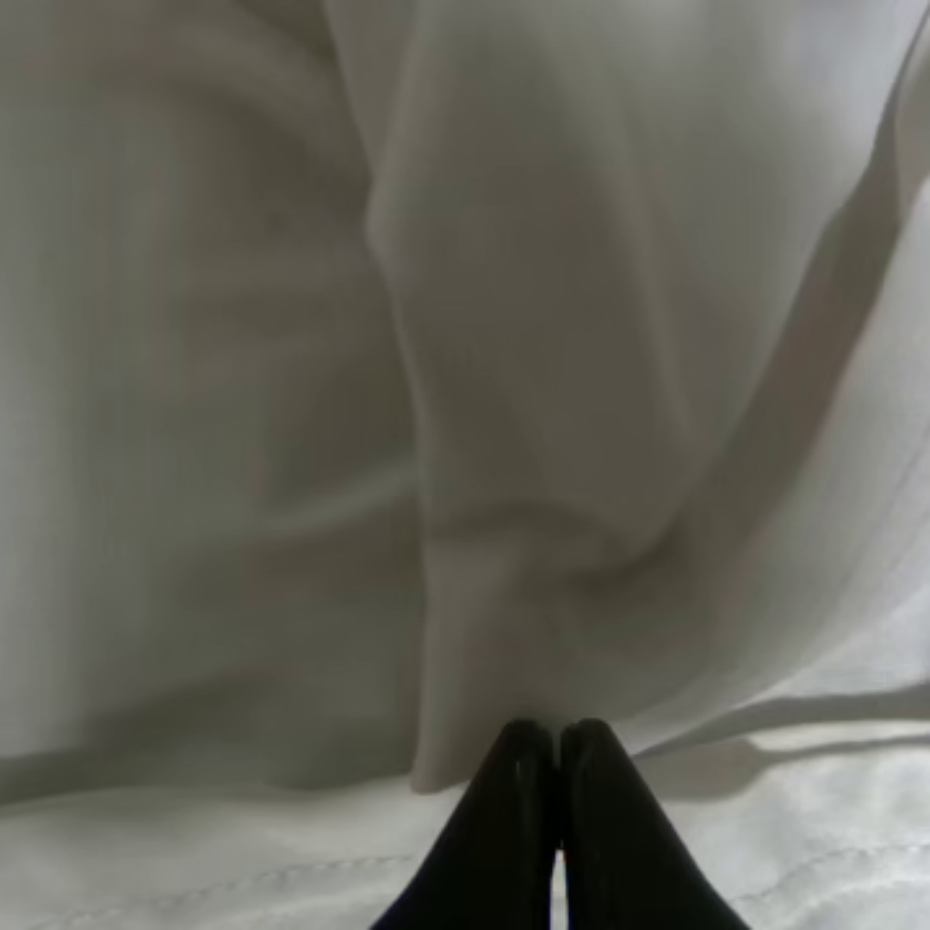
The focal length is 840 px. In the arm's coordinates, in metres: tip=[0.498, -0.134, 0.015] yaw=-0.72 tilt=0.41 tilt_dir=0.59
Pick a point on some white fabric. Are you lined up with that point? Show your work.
White fabric: at (388, 375)
Where the gripper would land: (538, 711)
Offset right in the picture ~ -0.020 m
Offset up in the picture ~ 0.044 m
Picture right, in the arm's axes = (cos(yaw), sin(yaw)) = (cos(-0.72), sin(-0.72)) = (0.752, -0.659)
Picture up, in the arm's axes = (-sin(yaw), cos(yaw)) = (0.659, 0.752)
Move = offset right * picture right + offset up * picture up = -0.020 * (0.752, -0.659) + 0.044 * (0.659, 0.752) = (0.014, 0.046) m
Goal = tip + move = (0.498, -0.134) + (0.014, 0.046) = (0.512, -0.088) m
Distance to move = sqrt(0.014**2 + 0.046**2) = 0.048 m
Lined up (within 0.02 m)? 0.048 >= 0.02, so no
